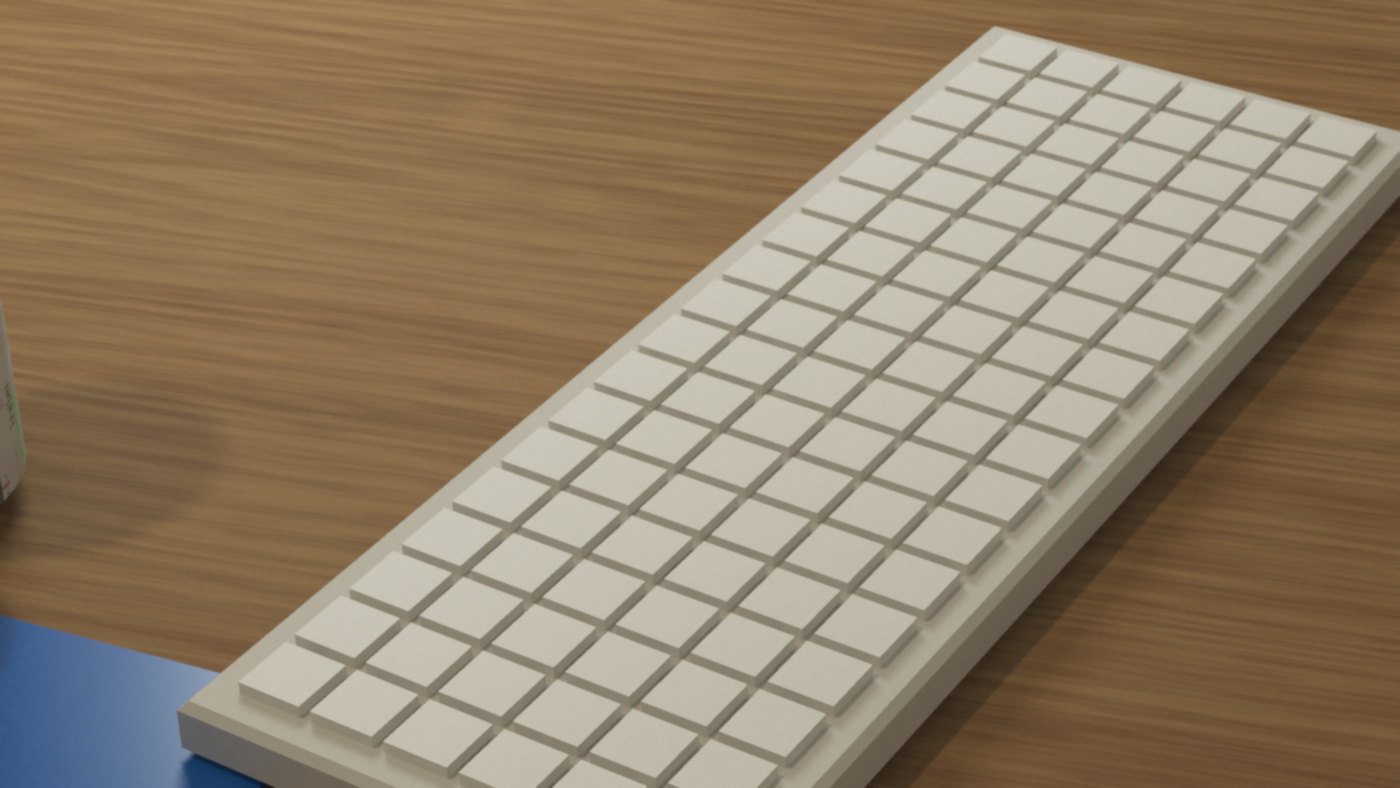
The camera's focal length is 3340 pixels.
Question: What's the depth of the keyboard at pixel <824, 450> in this frame? I need it in millimeters. Answer in JSON.
Answer: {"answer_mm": 766}

Question: please estimate depth for the spot at pixel <901, 500>
I need it in millimeters. Answer in JSON.
Answer: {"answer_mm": 749}

Question: Estimate how far from the lens the spot at pixel <1170, 321> is. I need it in millimeters. Answer in JSON.
Answer: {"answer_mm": 811}

Question: Determine the distance from the spot at pixel <1311, 86> to the keyboard at pixel <824, 450>. I need it in millimeters. Answer in JSON.
Answer: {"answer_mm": 251}

